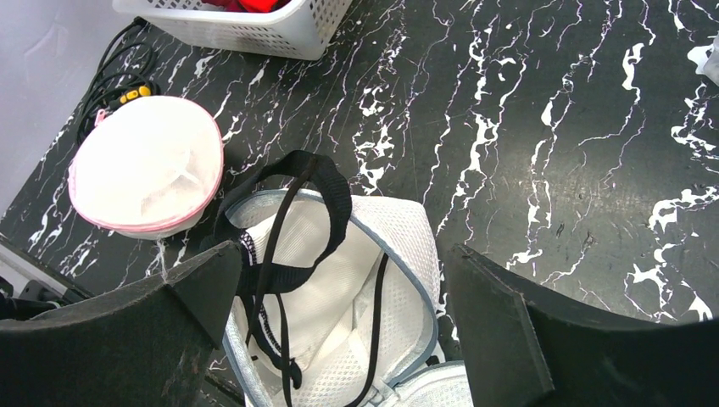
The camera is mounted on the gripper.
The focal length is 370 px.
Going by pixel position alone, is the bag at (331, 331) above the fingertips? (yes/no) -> No.
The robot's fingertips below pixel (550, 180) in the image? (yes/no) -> Yes.
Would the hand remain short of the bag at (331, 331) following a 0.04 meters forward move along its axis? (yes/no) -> no
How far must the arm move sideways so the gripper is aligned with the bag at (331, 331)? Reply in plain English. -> The side-to-side move that centers the gripper on the bag at (331, 331) is 1.4 centimeters to the left.
